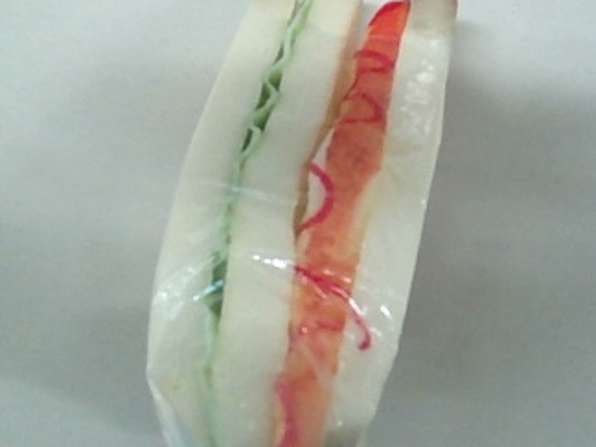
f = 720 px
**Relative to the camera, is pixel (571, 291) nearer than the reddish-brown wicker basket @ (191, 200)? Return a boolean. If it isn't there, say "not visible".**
not visible

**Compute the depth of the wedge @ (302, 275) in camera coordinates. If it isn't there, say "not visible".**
Approx. 121 mm.

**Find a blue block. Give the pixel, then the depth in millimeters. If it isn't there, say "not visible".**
not visible

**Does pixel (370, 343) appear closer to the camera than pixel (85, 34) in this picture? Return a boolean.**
True

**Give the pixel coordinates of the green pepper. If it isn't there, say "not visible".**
not visible

